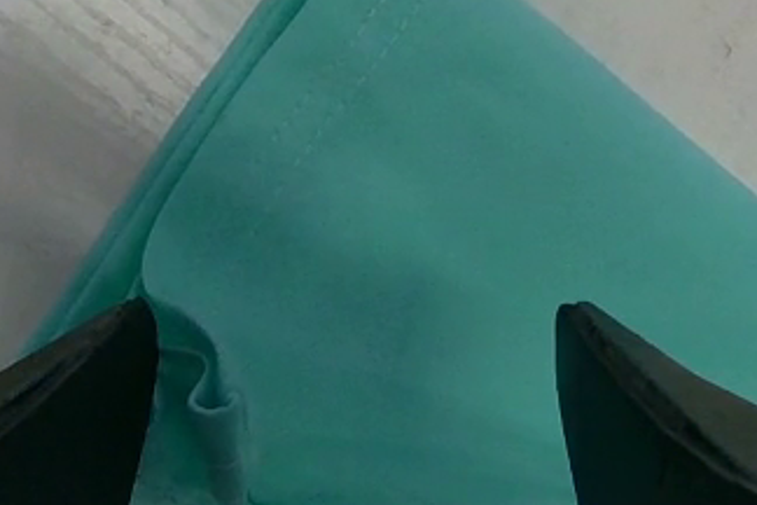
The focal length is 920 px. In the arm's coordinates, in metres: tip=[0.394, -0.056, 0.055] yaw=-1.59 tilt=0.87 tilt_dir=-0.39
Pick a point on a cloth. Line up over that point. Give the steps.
Cloth: at (400, 169)
Going straight down, the gripper lands at: (292, 284)
Gap right in the picture ≈ 0.023 m
Gap up in the picture ≈ 0.022 m
Picture right, in the arm's axes = (cos(yaw), sin(yaw)) = (cos(-1.59), sin(-1.59)) = (-0.019, -1.000)
Picture up, in the arm's axes = (-sin(yaw), cos(yaw)) = (1.000, -0.019)
Move = gap right · picture right + gap up · picture up = 0.023 · (-0.019, -1.000) + 0.022 · (1.000, -0.019) = (0.022, -0.023) m
New position = tip + move = (0.394, -0.056) + (0.022, -0.023) = (0.416, -0.079) m
Distance to move = √(0.022² + (-0.023)²) = 0.032 m
Lined up before moving (within 0.02 m)? 0.032 ≥ 0.02, so no
